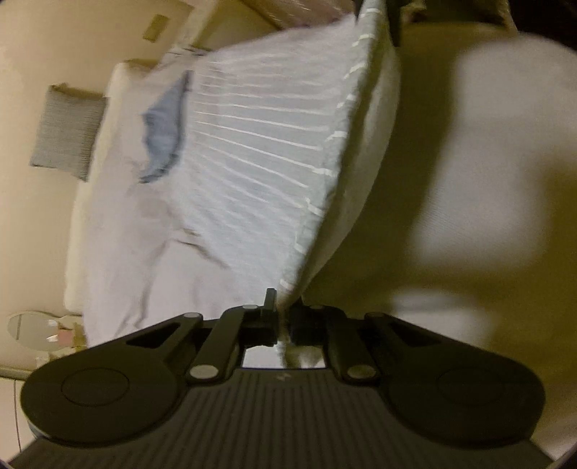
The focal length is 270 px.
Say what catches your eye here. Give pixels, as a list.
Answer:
- round mirror (32, 330)
- cream floor (469, 180)
- grey pillow (69, 134)

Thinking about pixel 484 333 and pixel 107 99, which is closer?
pixel 484 333

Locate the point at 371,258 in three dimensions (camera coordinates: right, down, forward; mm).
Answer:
(68, 15, 221)

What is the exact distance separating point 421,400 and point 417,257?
0.16 metres

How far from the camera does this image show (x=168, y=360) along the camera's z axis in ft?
0.21

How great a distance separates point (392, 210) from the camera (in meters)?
0.21

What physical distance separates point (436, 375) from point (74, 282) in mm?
1614

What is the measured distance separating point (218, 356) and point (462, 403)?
0.07 m

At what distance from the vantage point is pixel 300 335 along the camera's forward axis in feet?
0.33

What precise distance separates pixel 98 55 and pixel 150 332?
1.60 metres

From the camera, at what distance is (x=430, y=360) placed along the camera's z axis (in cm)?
6.2

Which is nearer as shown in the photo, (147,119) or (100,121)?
(147,119)

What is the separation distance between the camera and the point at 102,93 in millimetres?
993

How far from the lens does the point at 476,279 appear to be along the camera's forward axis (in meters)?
0.16

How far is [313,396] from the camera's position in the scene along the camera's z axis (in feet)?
0.18

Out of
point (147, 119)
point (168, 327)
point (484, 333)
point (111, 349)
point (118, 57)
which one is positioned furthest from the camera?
point (118, 57)

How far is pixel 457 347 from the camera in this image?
64mm

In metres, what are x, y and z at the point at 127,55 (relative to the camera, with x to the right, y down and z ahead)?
(-0.879, -1.000, 0.992)
